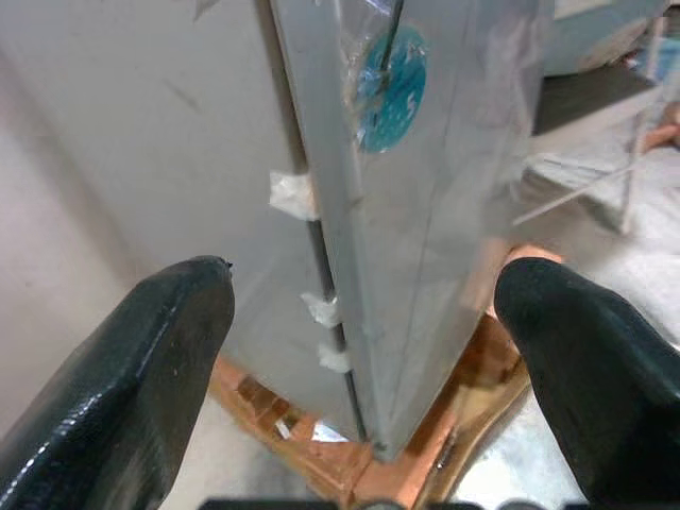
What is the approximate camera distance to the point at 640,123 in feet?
3.161

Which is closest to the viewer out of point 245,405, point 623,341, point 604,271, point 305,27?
point 623,341

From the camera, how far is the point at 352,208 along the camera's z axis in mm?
280

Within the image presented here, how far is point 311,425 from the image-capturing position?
649mm

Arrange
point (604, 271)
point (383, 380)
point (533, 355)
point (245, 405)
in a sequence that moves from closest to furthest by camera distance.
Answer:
point (533, 355), point (383, 380), point (245, 405), point (604, 271)

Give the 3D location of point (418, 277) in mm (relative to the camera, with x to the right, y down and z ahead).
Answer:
(71, 24, 419)

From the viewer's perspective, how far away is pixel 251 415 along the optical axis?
759 mm

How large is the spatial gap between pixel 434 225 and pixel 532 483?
589mm

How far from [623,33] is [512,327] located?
1.029 m

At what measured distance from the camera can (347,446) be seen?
25.33 inches

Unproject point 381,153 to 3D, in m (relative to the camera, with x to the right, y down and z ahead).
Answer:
(0.025, -0.064, 0.279)

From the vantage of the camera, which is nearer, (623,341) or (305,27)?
(623,341)

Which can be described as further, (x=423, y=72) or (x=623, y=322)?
(x=423, y=72)

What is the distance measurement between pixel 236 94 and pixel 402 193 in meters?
0.136

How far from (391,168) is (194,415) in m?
0.239

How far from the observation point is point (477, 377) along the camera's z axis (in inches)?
34.54

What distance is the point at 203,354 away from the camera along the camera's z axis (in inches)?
3.30

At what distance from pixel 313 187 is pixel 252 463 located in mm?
721

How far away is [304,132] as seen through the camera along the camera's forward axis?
0.253m

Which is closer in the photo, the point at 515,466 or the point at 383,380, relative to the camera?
the point at 383,380

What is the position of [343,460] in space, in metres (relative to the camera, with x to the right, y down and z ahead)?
(0.000, 0.309, 0.647)

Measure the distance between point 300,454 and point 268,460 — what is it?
0.680 ft

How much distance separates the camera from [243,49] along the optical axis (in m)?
0.238
